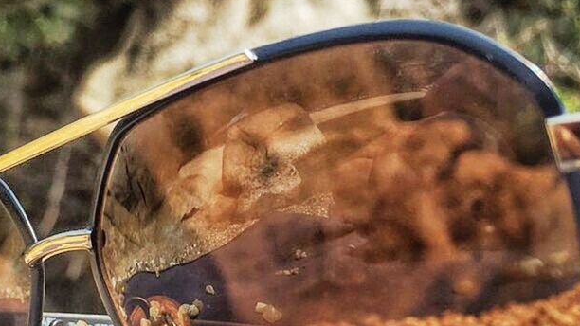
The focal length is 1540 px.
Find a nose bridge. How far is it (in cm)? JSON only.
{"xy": [59, 245], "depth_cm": 25.7}
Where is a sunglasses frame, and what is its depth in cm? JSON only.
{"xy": [227, 71], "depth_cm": 21.6}
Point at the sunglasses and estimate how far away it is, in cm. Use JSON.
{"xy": [299, 247], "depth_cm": 21.1}
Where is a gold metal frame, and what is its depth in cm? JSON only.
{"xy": [87, 125], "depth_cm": 23.9}
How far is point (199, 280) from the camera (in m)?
0.221
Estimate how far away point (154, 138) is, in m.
0.230
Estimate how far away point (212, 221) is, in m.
0.220
